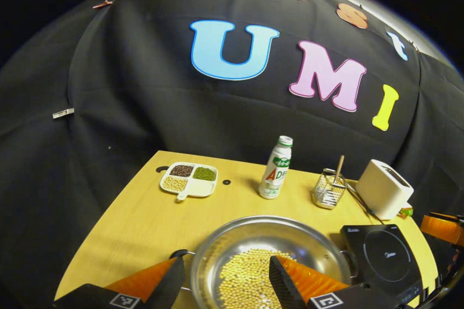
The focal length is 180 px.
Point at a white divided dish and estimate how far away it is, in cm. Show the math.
Position in the image: (199, 188)
Opposite edges: (160, 179), (216, 185)
Size in pixels = √((216 - 160)² + (185 - 179)²) = 56 px
Physical size ≈ 16.4 cm
Depth = focal length × physical size / size in pixels = 180 × 16.4 / 56 = 52.7 cm
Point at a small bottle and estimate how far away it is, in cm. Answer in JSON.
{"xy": [280, 157], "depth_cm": 44.0}
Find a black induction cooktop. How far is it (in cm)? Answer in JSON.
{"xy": [366, 243], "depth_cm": 30.5}
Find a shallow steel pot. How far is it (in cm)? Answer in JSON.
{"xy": [278, 233], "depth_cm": 34.6}
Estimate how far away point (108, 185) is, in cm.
70.5
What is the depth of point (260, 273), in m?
0.29
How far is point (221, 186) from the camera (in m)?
0.54
